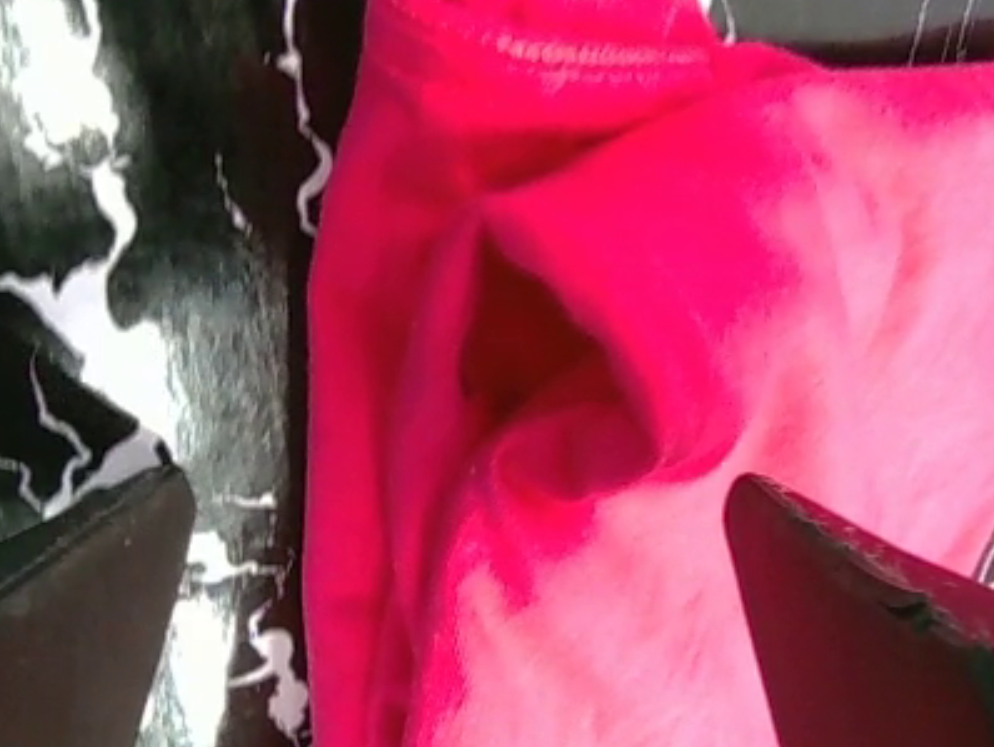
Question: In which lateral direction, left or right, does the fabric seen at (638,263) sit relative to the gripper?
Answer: From what I can see, right.

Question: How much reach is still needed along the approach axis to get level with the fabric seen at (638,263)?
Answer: 16 millimetres in the pointing direction.

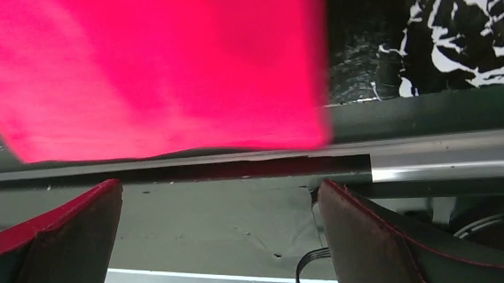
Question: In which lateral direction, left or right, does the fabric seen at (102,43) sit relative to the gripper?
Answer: From what I can see, left.

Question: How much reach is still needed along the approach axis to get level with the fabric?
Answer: 55 millimetres in the pointing direction.

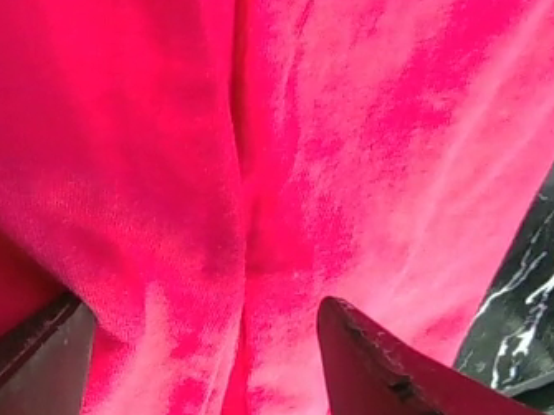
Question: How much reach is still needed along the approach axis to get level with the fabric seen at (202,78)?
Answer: 12 millimetres in the pointing direction.

